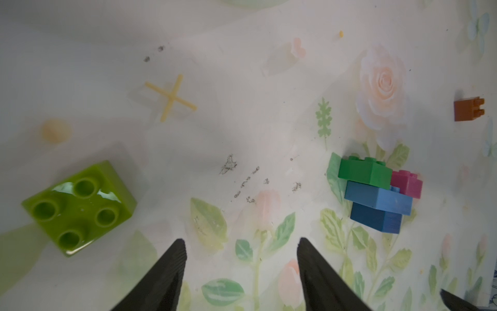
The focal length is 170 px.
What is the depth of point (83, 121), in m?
0.099
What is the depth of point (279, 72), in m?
0.152
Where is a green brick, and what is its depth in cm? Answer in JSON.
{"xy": [85, 205], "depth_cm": 8.5}
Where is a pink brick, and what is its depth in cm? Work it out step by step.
Position in the image: (404, 179)
Edges: (404, 194), (409, 171)
Apparent size = sqrt((409 - 404)**2 + (194 - 171)**2) = 24 px
Actual size ~ 2.4 cm
Distance from the camera = focal length * actual size / apparent size = 170 * 2.4 / 24 = 17.0 cm
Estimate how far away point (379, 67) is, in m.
0.209
